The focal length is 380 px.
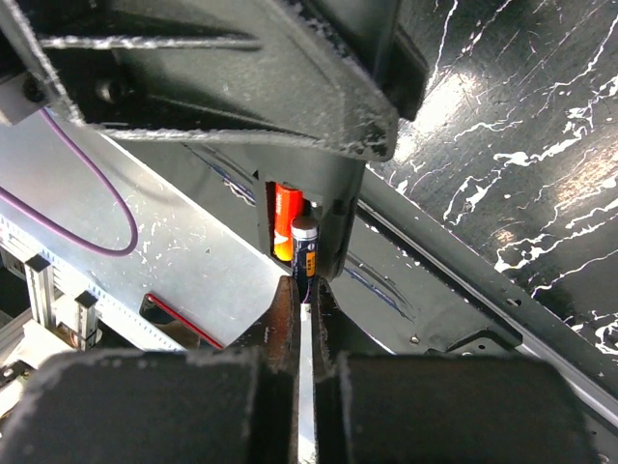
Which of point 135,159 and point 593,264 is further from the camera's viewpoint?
point 135,159

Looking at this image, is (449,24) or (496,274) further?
(496,274)

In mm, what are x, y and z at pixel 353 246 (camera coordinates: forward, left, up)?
(359, -39, -9)

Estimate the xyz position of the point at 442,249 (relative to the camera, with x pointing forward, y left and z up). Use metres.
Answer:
(0.337, -0.116, -0.012)

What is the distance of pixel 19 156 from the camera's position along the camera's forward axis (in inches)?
20.01

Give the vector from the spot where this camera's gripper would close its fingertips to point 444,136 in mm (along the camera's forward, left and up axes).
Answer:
(119, -96, 90)

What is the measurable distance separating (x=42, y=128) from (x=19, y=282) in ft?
7.54

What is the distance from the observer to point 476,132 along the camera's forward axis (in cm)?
25.9

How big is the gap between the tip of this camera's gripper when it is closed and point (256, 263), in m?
0.29

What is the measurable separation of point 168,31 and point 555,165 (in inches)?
10.11

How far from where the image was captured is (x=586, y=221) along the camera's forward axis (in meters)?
0.26

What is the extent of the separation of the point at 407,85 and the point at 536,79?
0.605 feet

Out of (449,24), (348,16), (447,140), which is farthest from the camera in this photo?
(447,140)

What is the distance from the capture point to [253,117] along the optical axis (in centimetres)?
9.2

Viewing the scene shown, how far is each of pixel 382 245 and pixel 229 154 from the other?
16.6cm

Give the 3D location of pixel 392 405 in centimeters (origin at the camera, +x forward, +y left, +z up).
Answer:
(3.1, -0.7, -1.4)

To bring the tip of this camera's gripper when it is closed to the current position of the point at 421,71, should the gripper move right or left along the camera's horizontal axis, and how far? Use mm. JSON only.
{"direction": "right", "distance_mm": 28}

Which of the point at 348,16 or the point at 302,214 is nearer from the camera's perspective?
the point at 348,16

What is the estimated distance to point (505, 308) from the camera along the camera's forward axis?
0.34 m

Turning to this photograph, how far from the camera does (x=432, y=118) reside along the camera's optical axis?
0.27 m

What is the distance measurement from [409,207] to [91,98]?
27.1 cm

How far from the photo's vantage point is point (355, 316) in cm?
41.3

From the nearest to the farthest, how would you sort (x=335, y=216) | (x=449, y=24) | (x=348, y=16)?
(x=348, y=16), (x=335, y=216), (x=449, y=24)

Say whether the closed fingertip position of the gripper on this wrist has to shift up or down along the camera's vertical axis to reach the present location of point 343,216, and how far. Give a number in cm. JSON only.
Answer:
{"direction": "up", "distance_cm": 2.6}

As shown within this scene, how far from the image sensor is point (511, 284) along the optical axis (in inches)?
12.70

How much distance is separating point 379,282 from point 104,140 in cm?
33.6

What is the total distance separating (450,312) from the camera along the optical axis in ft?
1.18
